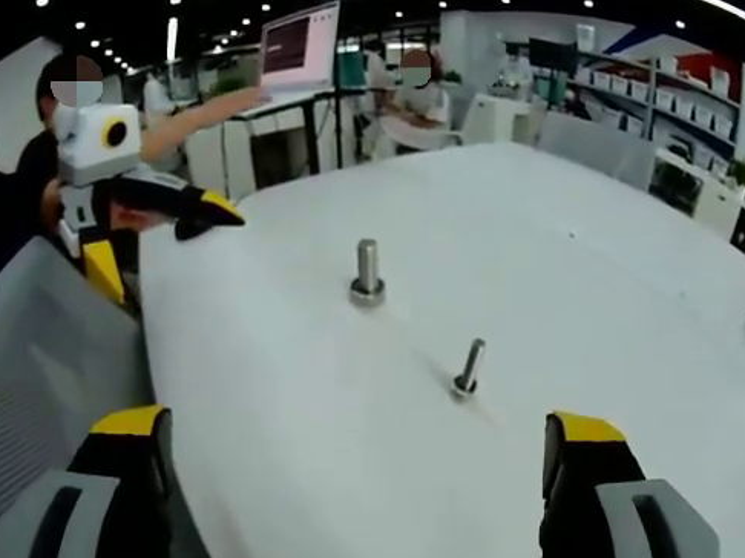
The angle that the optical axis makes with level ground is 36°.
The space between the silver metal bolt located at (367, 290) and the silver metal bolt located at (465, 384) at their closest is 11.9 centimetres.
